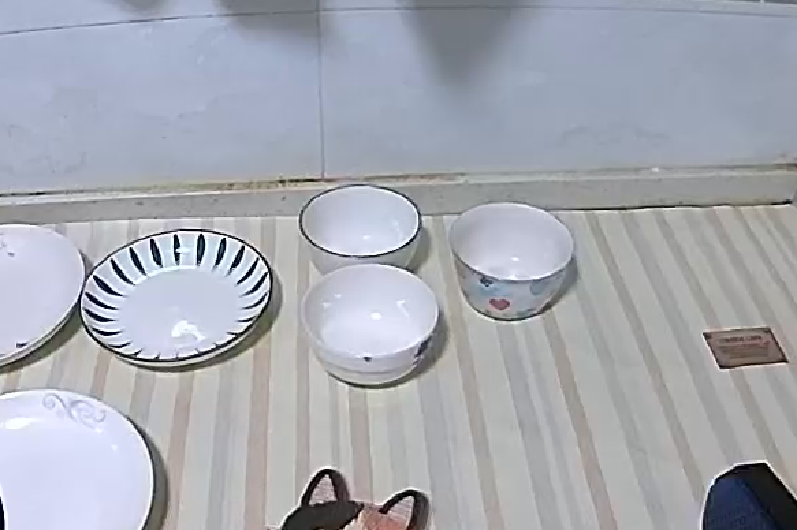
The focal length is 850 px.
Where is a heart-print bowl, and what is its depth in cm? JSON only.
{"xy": [529, 282], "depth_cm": 72.9}
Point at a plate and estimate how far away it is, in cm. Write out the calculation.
Position in the image: (171, 294)
Opposite edges: (82, 297), (269, 297)
Size in the image = 269 - 82 = 187 px
Actual size: about 18.3 cm
Distance = focal length * actual size / size in the image = 850 * 18.3 / 187 = 83.2 cm
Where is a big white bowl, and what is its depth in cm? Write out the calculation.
Position in the image: (369, 320)
Opposite edges: (307, 295), (426, 349)
Size in the image = sqrt((426 - 307)^2 + (349 - 295)^2) = 131 px
Actual size: about 11.7 cm
Distance = focal length * actual size / size in the image = 850 * 11.7 / 131 = 75.9 cm
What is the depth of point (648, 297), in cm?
78.5
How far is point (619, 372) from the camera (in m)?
0.709
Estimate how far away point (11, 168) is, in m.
0.844
